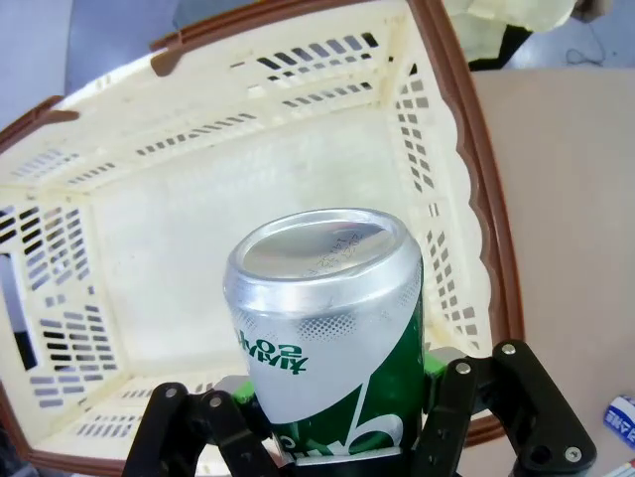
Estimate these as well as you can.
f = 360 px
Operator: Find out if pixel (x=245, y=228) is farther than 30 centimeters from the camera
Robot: Yes
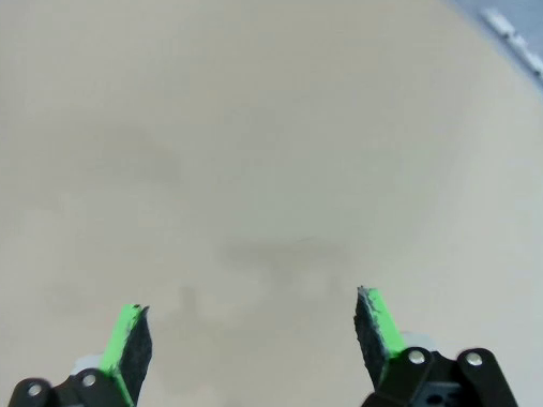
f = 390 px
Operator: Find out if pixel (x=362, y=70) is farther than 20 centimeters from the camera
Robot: Yes
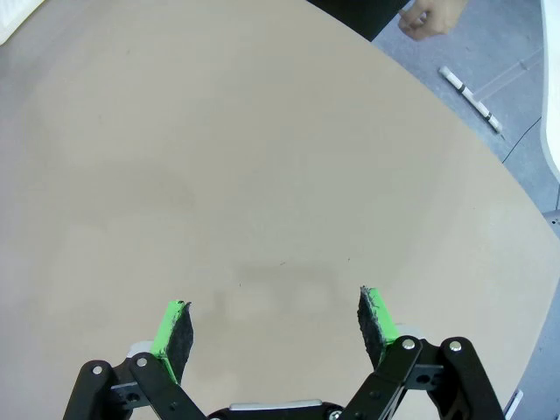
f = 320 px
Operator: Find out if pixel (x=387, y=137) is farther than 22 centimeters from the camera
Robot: Yes
